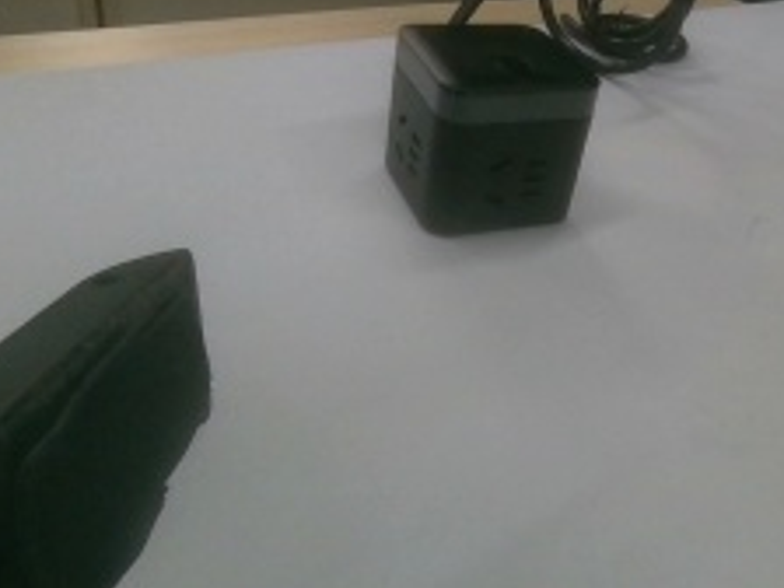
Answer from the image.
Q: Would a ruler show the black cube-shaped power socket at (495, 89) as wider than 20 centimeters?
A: no
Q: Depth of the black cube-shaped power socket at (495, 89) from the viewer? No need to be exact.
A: Its depth is about 10 inches.
